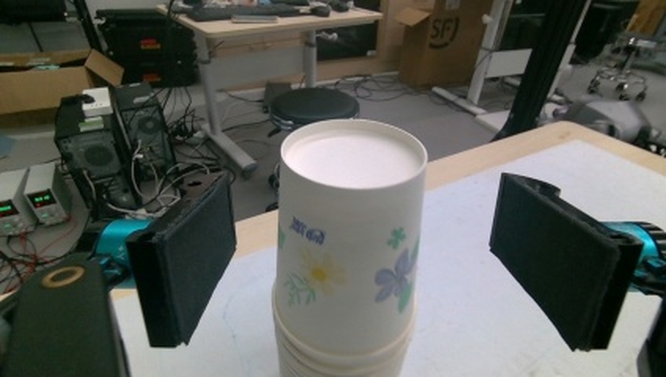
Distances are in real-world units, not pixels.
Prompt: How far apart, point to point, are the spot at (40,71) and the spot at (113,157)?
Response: I'd say 1.04 metres.

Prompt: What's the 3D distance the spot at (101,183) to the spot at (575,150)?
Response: It comes to 1.40 metres.

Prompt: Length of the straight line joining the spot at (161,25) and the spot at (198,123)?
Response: Somewhere around 0.89 metres.

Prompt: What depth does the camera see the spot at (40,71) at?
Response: It's roughly 1.74 metres from the lens.

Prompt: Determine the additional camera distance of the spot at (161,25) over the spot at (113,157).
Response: 1.02 metres more distance.

